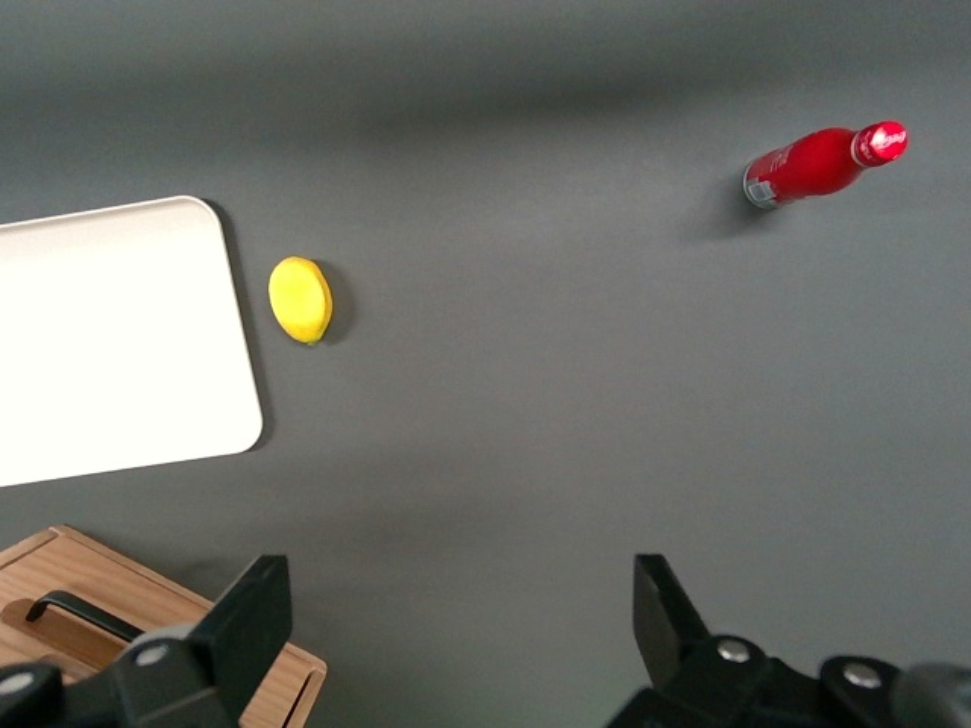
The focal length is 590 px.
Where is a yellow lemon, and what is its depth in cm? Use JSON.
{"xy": [301, 302], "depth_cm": 57.0}
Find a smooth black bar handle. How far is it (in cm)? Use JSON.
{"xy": [65, 599], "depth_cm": 53.3}
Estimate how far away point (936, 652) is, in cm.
67.0
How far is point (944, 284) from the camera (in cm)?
60.3
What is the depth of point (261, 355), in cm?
61.6
